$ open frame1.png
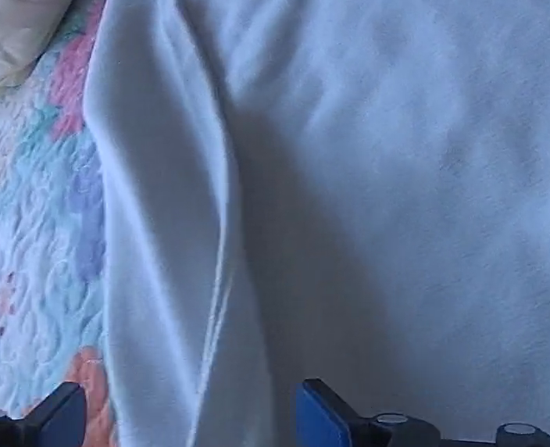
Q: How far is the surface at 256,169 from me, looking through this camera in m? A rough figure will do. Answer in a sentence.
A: The range from the camera to the surface at 256,169 is 0.25 metres.
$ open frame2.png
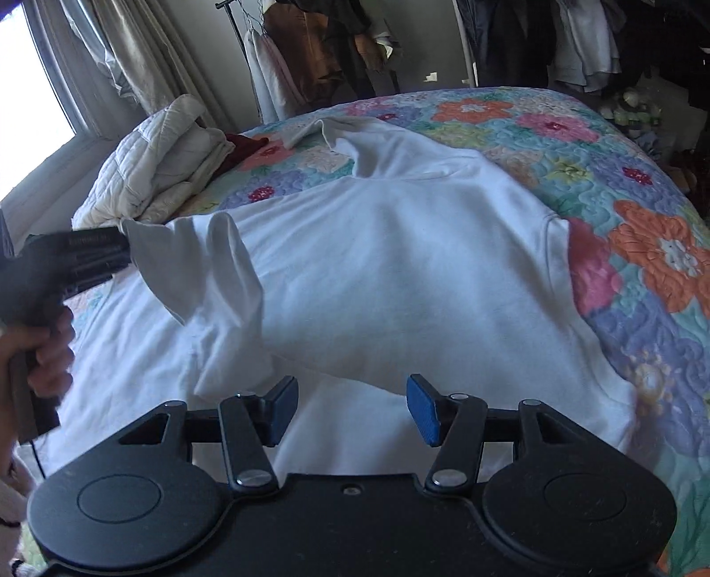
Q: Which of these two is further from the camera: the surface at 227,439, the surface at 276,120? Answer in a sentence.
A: Measured from the camera, the farther of the surface at 227,439 and the surface at 276,120 is the surface at 276,120.
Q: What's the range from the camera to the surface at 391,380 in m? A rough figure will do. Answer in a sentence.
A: The distance from the camera to the surface at 391,380 is 0.24 metres.
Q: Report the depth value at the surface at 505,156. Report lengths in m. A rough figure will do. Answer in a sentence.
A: The surface at 505,156 lies at roughly 0.37 metres from the camera.
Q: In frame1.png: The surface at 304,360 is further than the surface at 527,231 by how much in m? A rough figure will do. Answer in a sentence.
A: The front-to-back separation from the surface at 527,231 back to the surface at 304,360 is 0.04 metres.
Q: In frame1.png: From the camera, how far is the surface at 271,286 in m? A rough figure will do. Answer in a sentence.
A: The surface at 271,286 lies at roughly 0.22 metres from the camera.
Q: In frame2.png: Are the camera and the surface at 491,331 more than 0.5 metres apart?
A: no
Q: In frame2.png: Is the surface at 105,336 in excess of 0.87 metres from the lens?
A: no
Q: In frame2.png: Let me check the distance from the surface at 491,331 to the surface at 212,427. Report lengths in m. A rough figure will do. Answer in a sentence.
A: The surface at 212,427 lies at a distance from the surface at 491,331 of about 0.20 metres.
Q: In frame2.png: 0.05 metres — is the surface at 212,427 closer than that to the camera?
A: no
